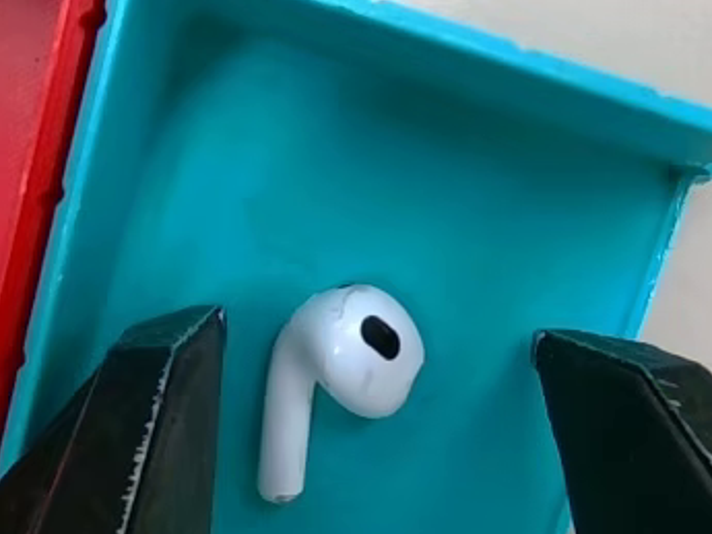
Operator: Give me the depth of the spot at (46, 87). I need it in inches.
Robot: 3.1
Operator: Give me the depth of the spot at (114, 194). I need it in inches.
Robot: 3.4
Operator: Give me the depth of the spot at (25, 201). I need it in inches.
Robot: 3.2
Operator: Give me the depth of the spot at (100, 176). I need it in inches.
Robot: 3.1
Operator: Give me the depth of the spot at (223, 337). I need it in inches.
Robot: 4.0
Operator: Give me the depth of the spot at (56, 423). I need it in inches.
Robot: 2.8
